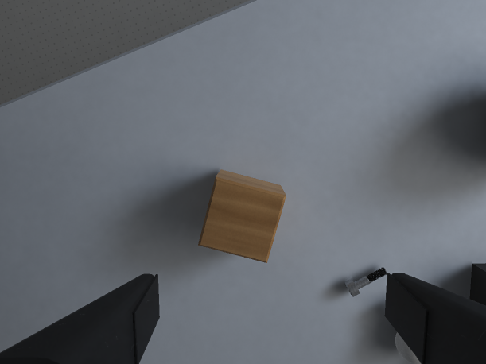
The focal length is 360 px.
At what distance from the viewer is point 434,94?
19.9 cm

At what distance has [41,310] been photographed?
0.222 metres

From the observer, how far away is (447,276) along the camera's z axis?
21.4 centimetres

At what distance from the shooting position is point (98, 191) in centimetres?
21.0

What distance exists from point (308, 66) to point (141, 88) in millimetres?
95

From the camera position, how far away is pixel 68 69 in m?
0.867

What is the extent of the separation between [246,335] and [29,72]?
90.7 cm

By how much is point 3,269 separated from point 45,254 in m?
0.028

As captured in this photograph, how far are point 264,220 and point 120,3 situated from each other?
2.801 ft

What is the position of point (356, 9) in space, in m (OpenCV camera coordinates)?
(0.062, -0.094, 0.193)

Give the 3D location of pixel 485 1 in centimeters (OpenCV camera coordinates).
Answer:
(13.1, -9.8, 19.2)

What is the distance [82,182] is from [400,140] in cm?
18.5

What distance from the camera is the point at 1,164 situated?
20.9 cm

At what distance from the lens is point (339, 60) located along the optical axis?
197 millimetres

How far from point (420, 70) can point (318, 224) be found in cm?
10.3

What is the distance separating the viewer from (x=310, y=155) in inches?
8.08

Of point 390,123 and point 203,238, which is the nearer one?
point 203,238

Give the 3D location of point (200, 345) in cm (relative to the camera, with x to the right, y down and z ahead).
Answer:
(-2.6, 10.2, 22.3)

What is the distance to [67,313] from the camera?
0.728 ft

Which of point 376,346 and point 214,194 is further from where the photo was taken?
point 376,346
